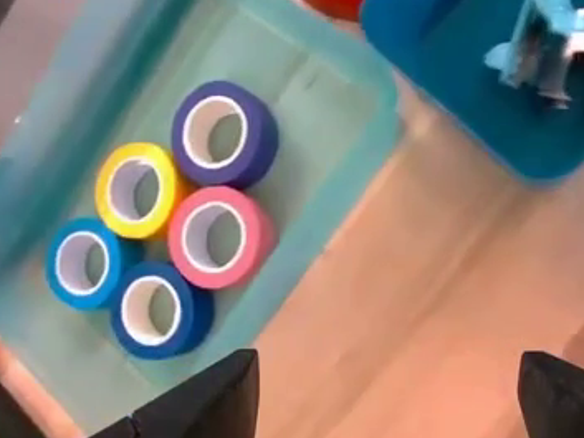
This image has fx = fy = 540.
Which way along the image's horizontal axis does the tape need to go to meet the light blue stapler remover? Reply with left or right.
right

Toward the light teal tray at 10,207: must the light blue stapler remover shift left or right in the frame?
left

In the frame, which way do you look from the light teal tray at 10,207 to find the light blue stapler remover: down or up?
up

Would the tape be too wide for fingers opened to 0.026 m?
Yes

